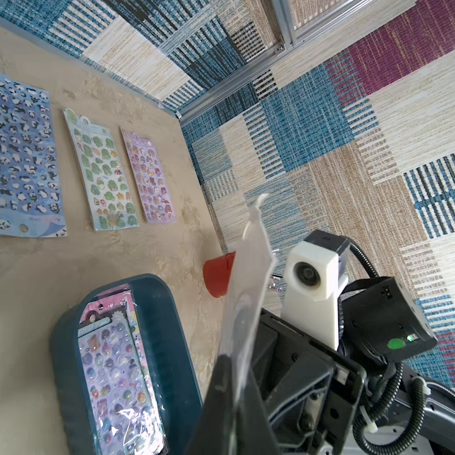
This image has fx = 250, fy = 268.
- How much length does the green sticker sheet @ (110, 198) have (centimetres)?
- About 19.3 cm
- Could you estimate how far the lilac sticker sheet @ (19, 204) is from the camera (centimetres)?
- About 31.1 cm
